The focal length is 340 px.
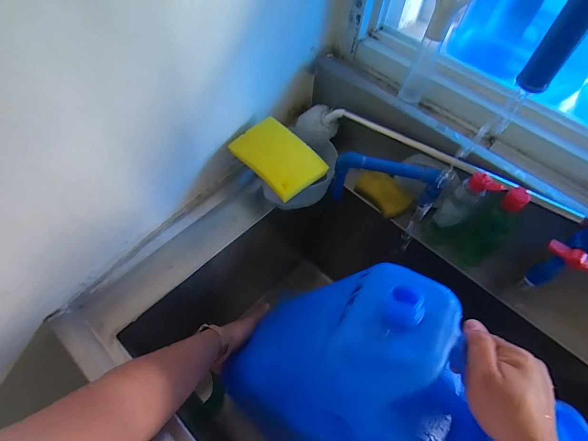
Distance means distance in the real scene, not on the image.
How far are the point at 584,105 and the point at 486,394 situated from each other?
0.622 m

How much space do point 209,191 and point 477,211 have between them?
457 millimetres

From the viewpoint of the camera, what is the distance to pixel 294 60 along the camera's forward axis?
63.1 centimetres

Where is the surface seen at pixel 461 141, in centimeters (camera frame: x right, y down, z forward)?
(27.1, -12.8, 55.6)

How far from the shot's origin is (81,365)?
1.541ft

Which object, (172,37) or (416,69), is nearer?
(172,37)

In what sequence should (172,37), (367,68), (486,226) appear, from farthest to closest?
(367,68), (486,226), (172,37)

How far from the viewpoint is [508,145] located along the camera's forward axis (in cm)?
57.7

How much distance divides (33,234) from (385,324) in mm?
413

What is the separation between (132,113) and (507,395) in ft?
1.598

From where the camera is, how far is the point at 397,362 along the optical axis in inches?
12.56

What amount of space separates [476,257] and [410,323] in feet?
1.085

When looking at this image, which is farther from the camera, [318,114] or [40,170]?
[318,114]

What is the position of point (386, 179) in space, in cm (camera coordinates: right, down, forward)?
(17.4, -7.8, 64.9)

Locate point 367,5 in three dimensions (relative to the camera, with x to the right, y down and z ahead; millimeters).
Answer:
(131, -381, 611)

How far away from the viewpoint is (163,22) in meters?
0.388

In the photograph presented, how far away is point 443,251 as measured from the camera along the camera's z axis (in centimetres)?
61.4

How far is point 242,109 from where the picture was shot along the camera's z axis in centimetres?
58.1

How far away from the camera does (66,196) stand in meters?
0.415

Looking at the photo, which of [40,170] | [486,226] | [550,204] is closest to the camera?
[40,170]

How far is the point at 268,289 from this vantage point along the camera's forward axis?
86.5 cm

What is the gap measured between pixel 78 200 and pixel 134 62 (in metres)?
0.184

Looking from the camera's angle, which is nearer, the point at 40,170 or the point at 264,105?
the point at 40,170
